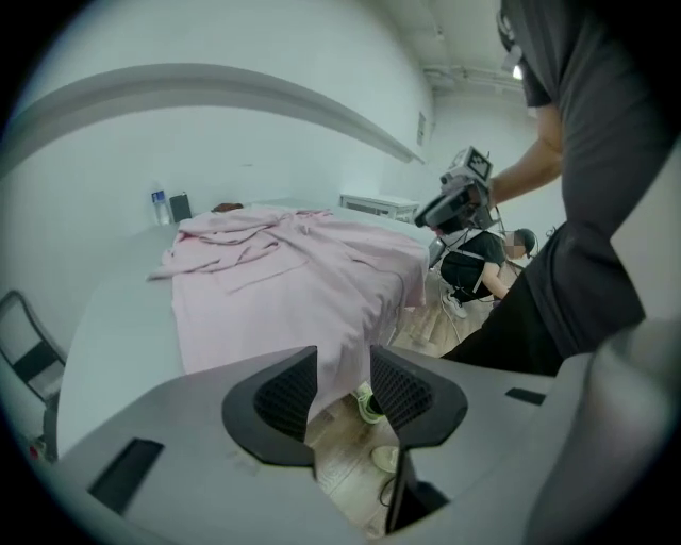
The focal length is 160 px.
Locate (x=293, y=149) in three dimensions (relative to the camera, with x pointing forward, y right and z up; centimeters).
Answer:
(91.8, -34.1, 83.3)

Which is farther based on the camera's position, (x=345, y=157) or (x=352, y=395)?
(x=345, y=157)

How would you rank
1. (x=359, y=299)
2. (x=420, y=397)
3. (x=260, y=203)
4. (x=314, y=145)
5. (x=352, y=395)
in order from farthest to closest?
(x=314, y=145)
(x=260, y=203)
(x=352, y=395)
(x=359, y=299)
(x=420, y=397)

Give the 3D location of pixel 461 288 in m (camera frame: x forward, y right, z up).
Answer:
(1.209, 1.031, -0.159)

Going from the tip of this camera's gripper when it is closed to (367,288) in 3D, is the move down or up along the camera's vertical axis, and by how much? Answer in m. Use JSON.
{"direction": "up", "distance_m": 0.026}

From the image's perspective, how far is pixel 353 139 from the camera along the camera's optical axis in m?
1.275

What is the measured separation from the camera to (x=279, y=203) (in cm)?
87.0

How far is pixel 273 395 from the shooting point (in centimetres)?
5.5

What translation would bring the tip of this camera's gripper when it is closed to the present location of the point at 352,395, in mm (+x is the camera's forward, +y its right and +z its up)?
(614, 44, -609)

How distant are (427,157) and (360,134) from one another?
218.8 cm

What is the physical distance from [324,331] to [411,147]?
110.05 inches

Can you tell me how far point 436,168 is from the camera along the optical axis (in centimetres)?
261.1

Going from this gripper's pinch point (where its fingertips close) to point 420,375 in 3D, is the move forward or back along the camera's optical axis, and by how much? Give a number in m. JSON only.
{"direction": "back", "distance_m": 0.053}

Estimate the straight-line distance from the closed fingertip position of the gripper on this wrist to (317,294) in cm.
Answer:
12.2

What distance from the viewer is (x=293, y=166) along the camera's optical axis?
0.983 metres

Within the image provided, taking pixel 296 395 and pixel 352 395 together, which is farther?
pixel 352 395

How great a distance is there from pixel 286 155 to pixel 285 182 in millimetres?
183

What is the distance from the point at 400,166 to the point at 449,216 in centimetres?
255.0

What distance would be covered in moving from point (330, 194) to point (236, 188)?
0.811 metres

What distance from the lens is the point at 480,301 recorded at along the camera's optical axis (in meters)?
1.488

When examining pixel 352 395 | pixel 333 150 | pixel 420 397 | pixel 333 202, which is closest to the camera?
pixel 420 397

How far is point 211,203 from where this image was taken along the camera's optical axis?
0.696 m

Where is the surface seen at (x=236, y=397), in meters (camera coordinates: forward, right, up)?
(0.040, -0.036, -0.044)

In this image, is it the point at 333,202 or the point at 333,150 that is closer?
the point at 333,150

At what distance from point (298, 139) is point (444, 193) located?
110.0cm

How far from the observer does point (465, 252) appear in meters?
1.108

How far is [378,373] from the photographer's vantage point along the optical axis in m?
0.085
